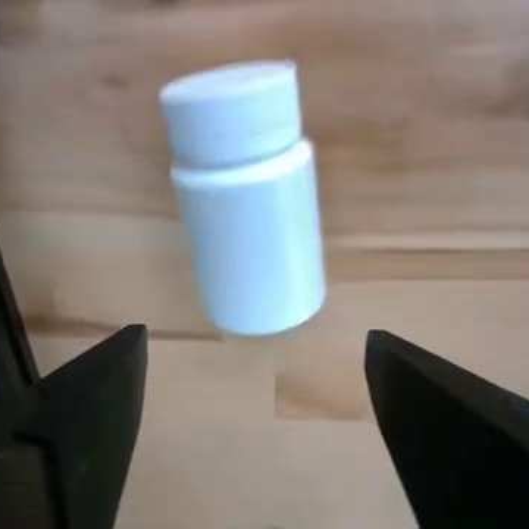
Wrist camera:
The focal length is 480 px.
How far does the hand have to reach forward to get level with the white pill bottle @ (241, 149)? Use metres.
0.025 m more.
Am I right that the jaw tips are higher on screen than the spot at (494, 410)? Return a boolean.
True.
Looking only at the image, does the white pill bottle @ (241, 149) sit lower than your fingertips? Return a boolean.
False.
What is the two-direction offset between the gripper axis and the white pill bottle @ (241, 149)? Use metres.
You'd move 0.004 m to the left and 0.043 m up.
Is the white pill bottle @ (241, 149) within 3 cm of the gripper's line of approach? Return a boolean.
false
